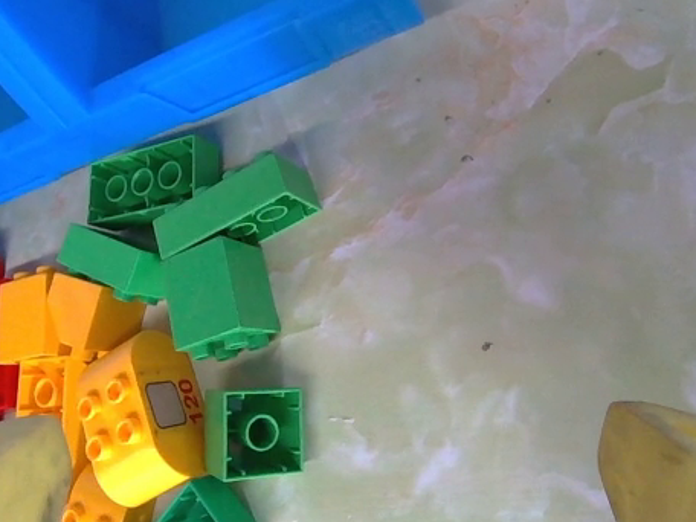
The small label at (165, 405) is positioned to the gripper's left.
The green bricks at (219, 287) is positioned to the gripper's left.
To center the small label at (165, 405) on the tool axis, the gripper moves 6.4 cm left and 10.0 cm down.
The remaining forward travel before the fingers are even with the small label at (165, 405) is 11.3 cm.
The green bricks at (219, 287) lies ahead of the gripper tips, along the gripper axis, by 12.8 cm.
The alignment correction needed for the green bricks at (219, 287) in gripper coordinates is 4.2 cm left and 5.4 cm down.
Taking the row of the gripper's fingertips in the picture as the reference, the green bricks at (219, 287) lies above it.
